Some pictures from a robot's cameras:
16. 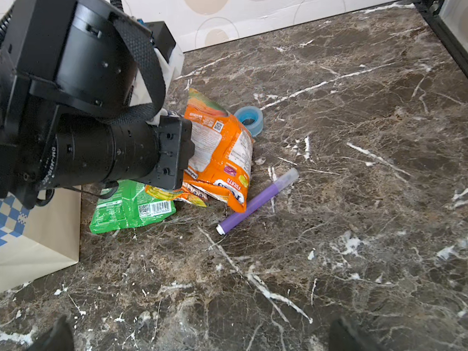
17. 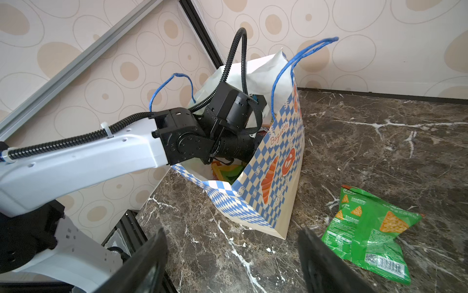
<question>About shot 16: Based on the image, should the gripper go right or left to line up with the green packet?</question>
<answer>left</answer>
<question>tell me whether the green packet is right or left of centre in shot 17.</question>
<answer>right</answer>
